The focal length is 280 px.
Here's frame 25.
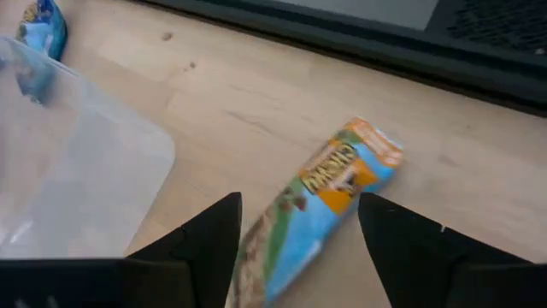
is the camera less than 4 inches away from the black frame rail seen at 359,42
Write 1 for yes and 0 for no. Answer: 0
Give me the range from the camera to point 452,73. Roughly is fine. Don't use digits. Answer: six inches
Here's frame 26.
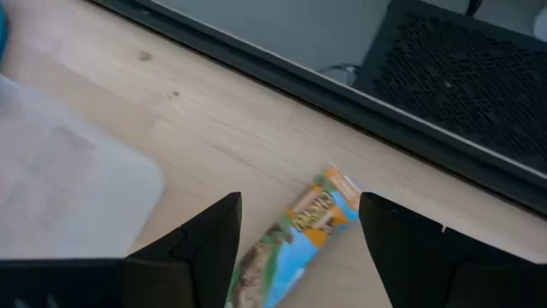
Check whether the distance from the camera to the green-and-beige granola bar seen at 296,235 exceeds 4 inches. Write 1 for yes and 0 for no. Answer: 1
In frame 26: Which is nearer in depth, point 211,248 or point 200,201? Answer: point 211,248
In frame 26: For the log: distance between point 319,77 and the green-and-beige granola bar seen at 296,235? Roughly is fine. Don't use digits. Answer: five inches
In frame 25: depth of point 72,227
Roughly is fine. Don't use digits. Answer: nine inches
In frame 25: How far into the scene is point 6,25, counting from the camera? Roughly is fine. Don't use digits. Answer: fifteen inches
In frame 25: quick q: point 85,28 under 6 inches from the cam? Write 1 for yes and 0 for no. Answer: 0
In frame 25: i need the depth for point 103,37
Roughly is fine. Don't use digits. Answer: eleven inches
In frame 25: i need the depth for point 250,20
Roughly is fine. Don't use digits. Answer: eight inches
